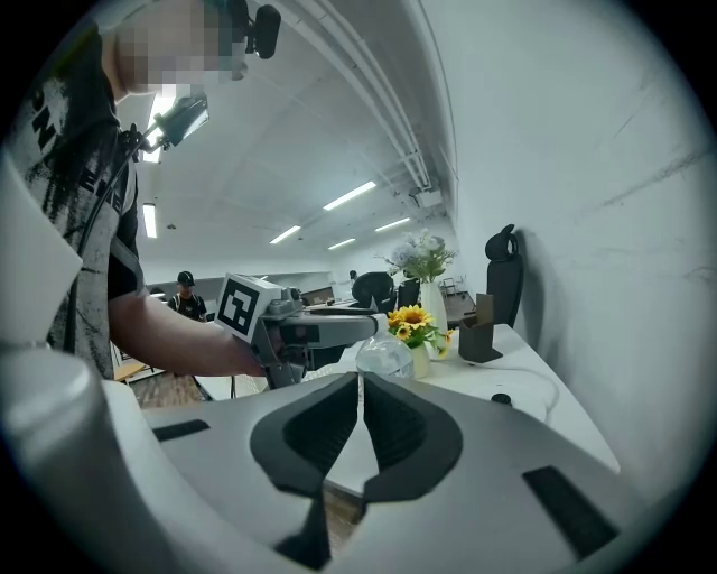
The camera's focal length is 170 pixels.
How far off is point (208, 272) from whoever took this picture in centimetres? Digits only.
384
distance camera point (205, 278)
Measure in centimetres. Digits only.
376
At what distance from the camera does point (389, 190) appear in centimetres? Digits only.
452
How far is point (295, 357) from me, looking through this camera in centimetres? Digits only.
20
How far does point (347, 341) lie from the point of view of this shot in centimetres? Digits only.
18
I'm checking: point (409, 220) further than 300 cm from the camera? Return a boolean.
True
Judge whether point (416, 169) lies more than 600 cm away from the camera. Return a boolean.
False
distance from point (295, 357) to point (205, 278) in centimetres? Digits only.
558
